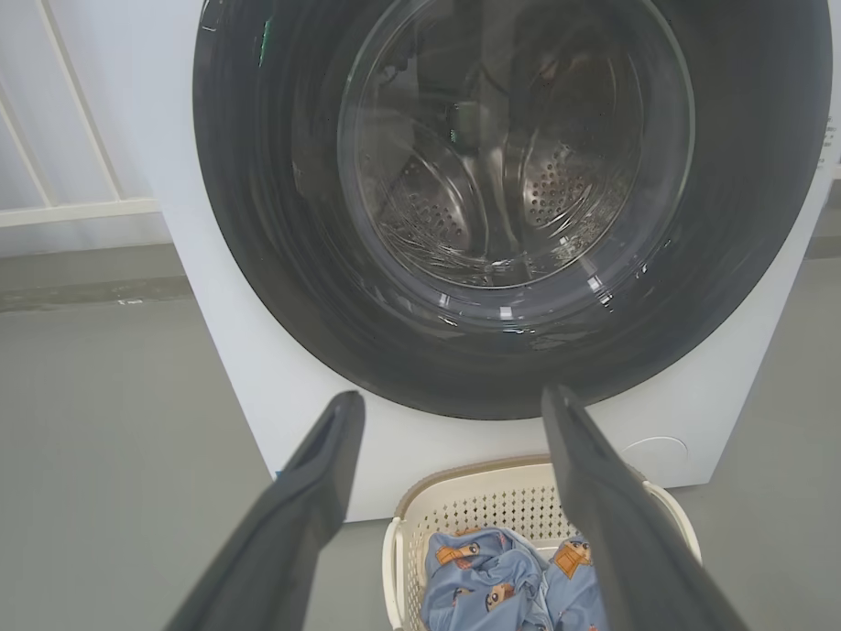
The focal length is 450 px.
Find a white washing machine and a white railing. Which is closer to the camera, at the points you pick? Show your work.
White washing machine: pixel (488, 189), depth ≈ 42.2 cm
White railing: pixel (118, 207), depth ≈ 100.2 cm
Compare the depths: 42.2 < 100.2
Closer to the camera: white washing machine
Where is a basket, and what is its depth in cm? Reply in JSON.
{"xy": [492, 493], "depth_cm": 54.0}
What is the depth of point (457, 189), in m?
0.418
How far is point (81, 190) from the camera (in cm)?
98.4
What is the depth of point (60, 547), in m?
0.581
